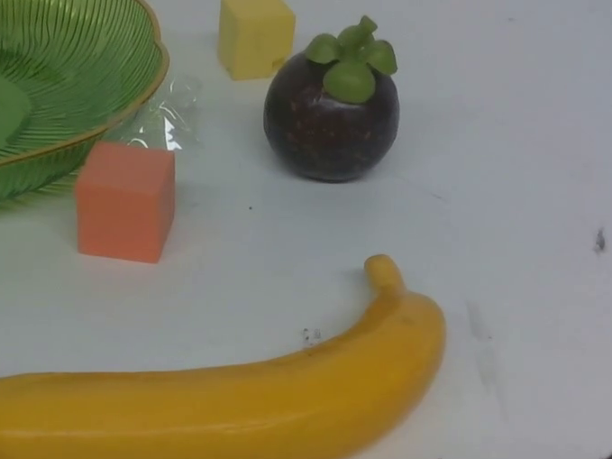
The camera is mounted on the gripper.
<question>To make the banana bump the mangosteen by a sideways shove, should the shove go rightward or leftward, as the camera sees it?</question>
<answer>Rightward</answer>
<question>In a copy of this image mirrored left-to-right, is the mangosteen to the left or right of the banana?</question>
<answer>Left</answer>
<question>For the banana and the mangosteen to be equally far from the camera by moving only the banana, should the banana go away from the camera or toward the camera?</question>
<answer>Away from the camera</answer>
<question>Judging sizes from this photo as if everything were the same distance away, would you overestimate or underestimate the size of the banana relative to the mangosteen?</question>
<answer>Overestimate</answer>
